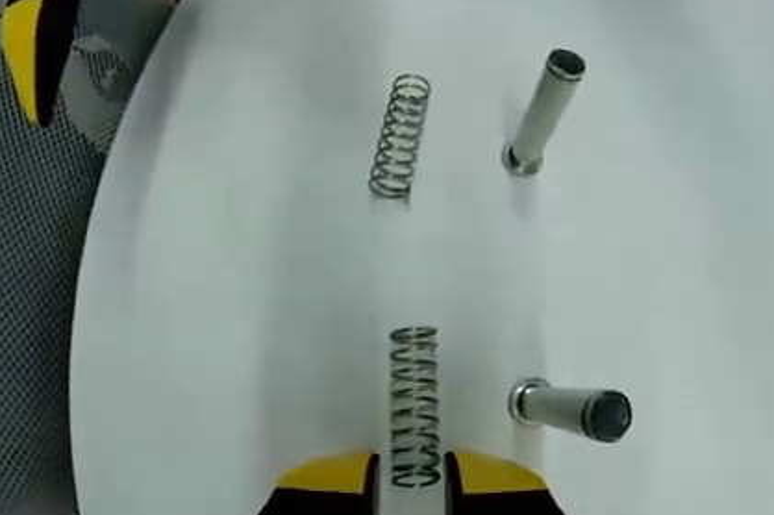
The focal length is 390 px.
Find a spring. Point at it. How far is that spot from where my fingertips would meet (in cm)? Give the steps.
Where the fingertips would meet: pixel (410, 465), depth ≈ 12.5 cm
Spring: pixel (415, 399), depth ≈ 12.4 cm
Forward = object depth - fingertip depth = 12.4 - 12.5 = -0.1 cm
Right of the fingertips ≈ 0.1 cm
Down from the fingertips ≈ -2.5 cm
Distance = sqrt(forward^2 + right^2 + down^2) = sqrt((-0.1)^2 + 0.1^2 + (-2.5)^2) = 2.5 cm
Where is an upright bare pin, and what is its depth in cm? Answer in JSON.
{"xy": [569, 412], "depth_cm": 8.0}
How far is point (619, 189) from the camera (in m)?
0.143
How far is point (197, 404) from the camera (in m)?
0.125
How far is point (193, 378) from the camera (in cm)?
12.7
